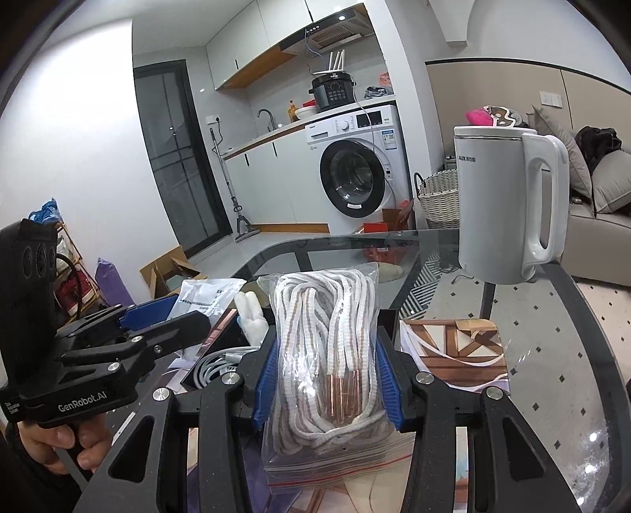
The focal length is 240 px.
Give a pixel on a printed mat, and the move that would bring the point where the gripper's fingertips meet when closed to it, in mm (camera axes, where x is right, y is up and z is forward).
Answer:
(454, 347), offset (138, -45, 102)

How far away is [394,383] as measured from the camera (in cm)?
7.7

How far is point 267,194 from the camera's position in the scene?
204.1cm

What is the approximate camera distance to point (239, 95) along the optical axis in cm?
205.6

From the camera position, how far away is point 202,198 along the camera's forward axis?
6.875 ft

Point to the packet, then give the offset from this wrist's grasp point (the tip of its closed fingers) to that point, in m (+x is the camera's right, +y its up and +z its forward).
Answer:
(209,296), offset (-0.089, 0.019, 0.036)

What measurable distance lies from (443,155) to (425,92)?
0.485m

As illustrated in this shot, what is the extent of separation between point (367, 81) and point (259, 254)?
1.675 meters

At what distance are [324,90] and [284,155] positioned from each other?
2.073 feet

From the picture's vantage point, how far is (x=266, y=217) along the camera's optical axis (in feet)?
7.290

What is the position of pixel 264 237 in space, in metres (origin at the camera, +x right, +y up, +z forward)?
(-0.594, 0.338, 2.237)

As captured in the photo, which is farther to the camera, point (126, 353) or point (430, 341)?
point (430, 341)

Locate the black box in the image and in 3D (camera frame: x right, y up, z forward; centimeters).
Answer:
(205,371), at (-10.2, -8.2, 17.3)

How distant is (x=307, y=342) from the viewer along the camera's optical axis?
0.355 feet

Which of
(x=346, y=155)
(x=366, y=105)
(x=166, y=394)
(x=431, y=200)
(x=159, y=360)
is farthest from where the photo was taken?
(x=346, y=155)

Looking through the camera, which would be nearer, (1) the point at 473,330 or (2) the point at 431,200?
(1) the point at 473,330

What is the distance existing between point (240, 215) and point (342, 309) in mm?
2465

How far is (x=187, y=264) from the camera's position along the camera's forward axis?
4.119ft

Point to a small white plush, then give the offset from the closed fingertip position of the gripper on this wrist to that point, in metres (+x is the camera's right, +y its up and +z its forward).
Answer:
(252, 320), offset (-0.074, -0.010, 0.099)

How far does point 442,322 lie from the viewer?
269 mm

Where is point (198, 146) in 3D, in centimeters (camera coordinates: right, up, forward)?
(-127.1, 125.0, 191.2)
